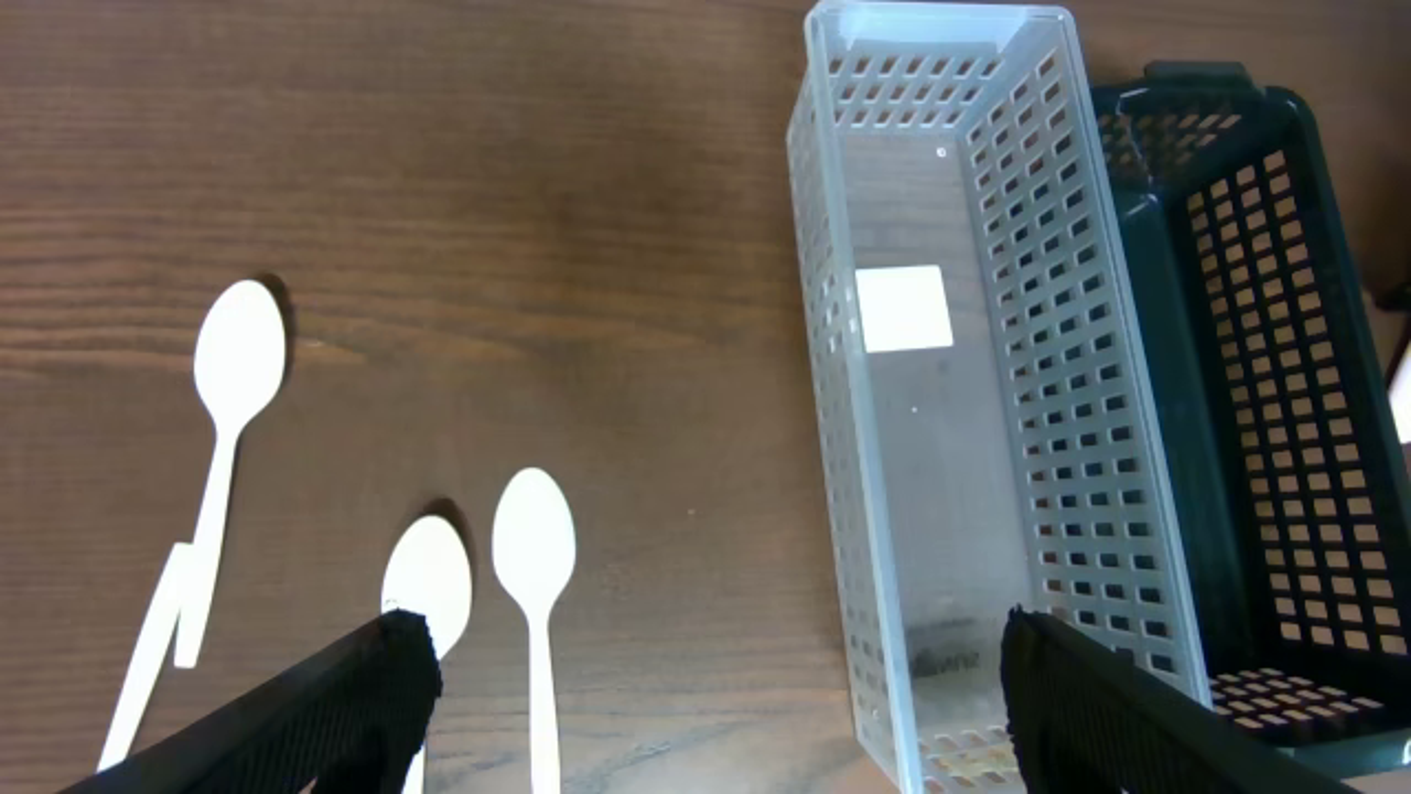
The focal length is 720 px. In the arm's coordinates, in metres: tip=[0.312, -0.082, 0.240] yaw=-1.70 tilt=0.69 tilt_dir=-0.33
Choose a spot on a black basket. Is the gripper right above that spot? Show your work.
Black basket: pixel (1286, 464)
Where the gripper would land: (616, 579)
Error right in the image ≈ 0.327 m
Error up in the image ≈ 0.060 m
Image right, in the arm's axes = (cos(yaw), sin(yaw)) = (cos(-1.70), sin(-1.70)) = (-0.129, -0.992)
Image up, in the arm's axes = (-sin(yaw), cos(yaw)) = (0.992, -0.129)
Move = error right × image right + error up × image up = 0.327 × (-0.129, -0.992) + 0.060 × (0.992, -0.129) = (0.017, -0.332) m
Target = tip + move = (0.312, -0.082) + (0.017, -0.332) = (0.329, -0.414) m
Length of the move = √(0.017² + (-0.332)²) = 0.332 m
Lined up (within 0.02 m)? 0.332 ≥ 0.02, so no
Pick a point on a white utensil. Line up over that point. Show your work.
White utensil: pixel (428, 565)
Where the gripper would land: (616, 579)
Error right in the image ≈ -0.084 m
Error up in the image ≈ 0.006 m
Image right, in the arm's axes = (cos(yaw), sin(yaw)) = (cos(-1.70), sin(-1.70)) = (-0.129, -0.992)
Image up, in the arm's axes = (-sin(yaw), cos(yaw)) = (0.992, -0.129)
Move = error right × image right + error up × image up = -0.084 × (-0.129, -0.992) + 0.006 × (0.992, -0.129) = (0.017, 0.083) m
Target = tip + move = (0.312, -0.082) + (0.017, 0.083) = (0.329, 0.001) m
Length of the move = √(0.017² + 0.083²) = 0.085 m
Already lined up (within 0.02 m)? 0.085 ≥ 0.02, so no
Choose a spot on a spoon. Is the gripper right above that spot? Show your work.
Spoon: pixel (536, 550)
Where the gripper would land: (616, 579)
Error right in the image ≈ -0.037 m
Error up in the image ≈ 0.013 m
Image right, in the arm's axes = (cos(yaw), sin(yaw)) = (cos(-1.70), sin(-1.70)) = (-0.129, -0.992)
Image up, in the arm's axes = (-sin(yaw), cos(yaw)) = (0.992, -0.129)
Move = error right × image right + error up × image up = -0.037 × (-0.129, -0.992) + 0.013 × (0.992, -0.129) = (0.018, 0.035) m
Target = tip + move = (0.312, -0.082) + (0.018, 0.035) = (0.330, -0.047) m
Length of the move = √(0.018² + 0.035²) = 0.039 m
Lined up (within 0.02 m)? 0.039 ≥ 0.02, so no
